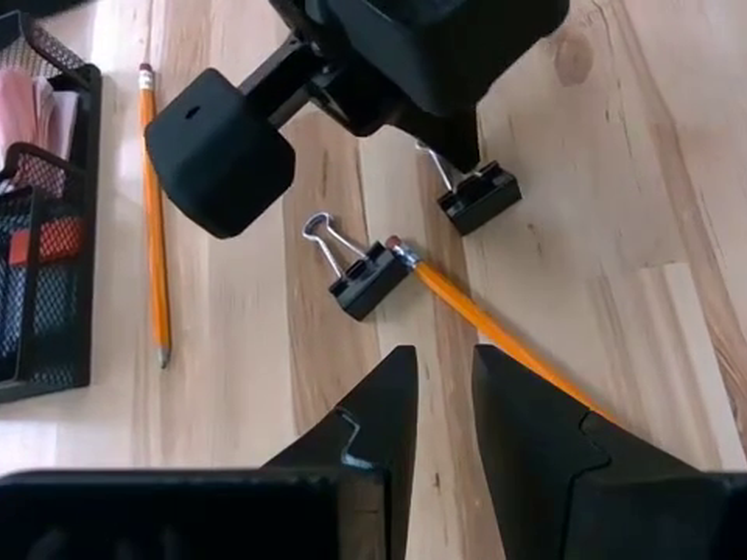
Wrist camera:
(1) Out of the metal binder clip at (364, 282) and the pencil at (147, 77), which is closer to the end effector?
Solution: The metal binder clip
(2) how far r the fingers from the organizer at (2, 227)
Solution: 30.5 centimetres
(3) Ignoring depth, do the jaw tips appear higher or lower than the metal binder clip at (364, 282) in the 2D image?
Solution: Lower
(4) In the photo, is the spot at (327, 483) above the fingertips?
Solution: No
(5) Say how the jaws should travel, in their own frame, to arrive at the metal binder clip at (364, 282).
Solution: Left by 3.0 centimetres, down by 2.1 centimetres, forward by 11.7 centimetres
